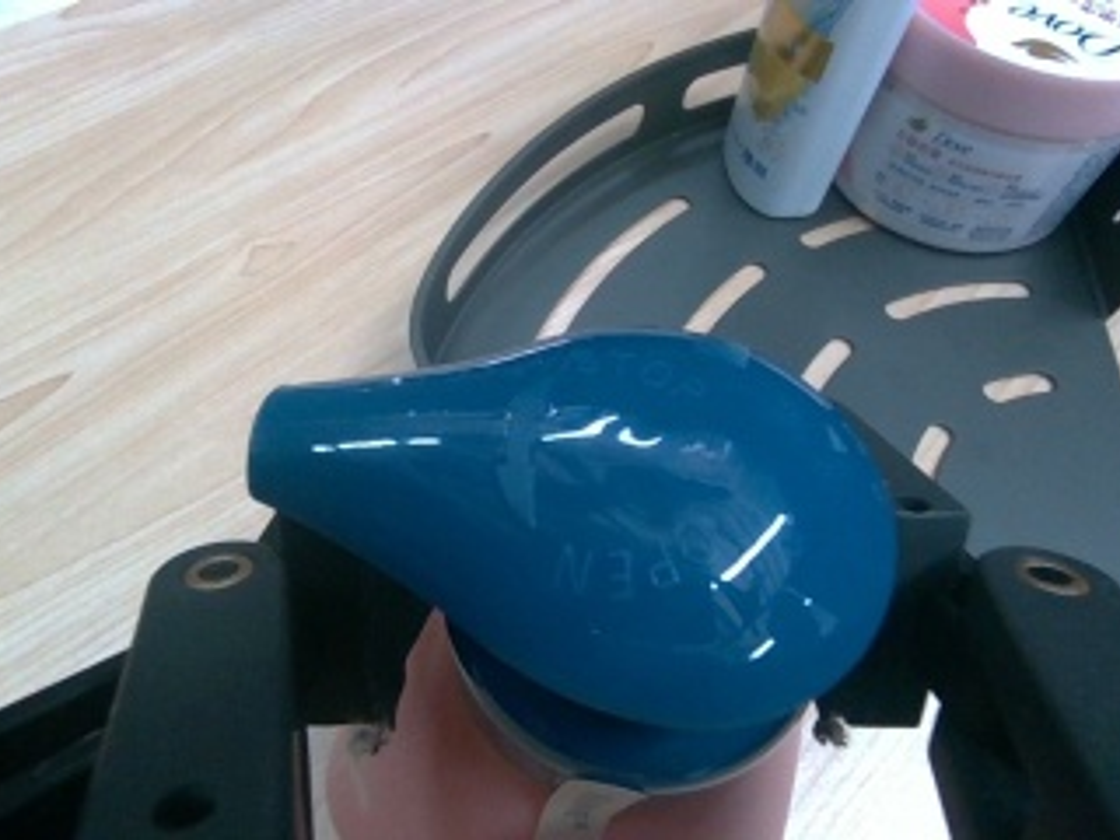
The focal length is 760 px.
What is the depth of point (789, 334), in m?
0.25
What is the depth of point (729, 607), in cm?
6.2
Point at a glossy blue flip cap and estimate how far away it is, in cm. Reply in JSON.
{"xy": [614, 491], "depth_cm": 6.5}
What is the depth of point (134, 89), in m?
0.31
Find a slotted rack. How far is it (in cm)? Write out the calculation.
Pixel: (607, 239)
Opposite edges: (480, 190), (1116, 359)
Apparent size = √((1116 − 480)² + (359 − 190)²) = 658 px
Real size ≈ 21.9 cm
Depth = focal length × real size ÷ apparent size = 760 × 21.9 ÷ 658 = 25.3 cm
